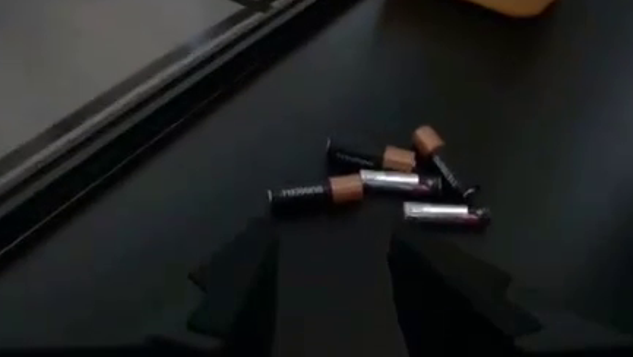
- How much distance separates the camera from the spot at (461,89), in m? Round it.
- around 0.32 m
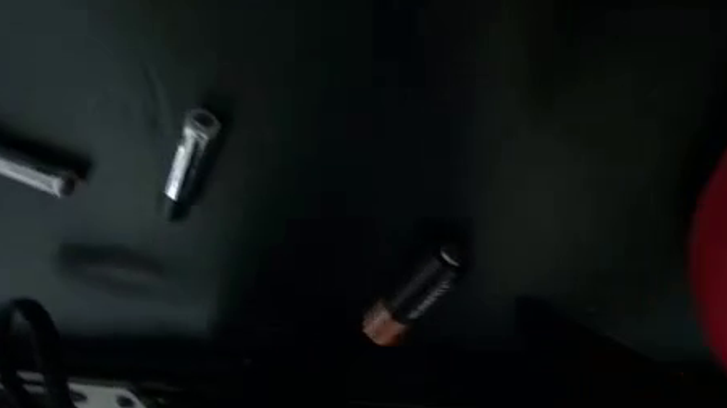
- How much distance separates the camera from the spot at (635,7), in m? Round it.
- around 0.11 m
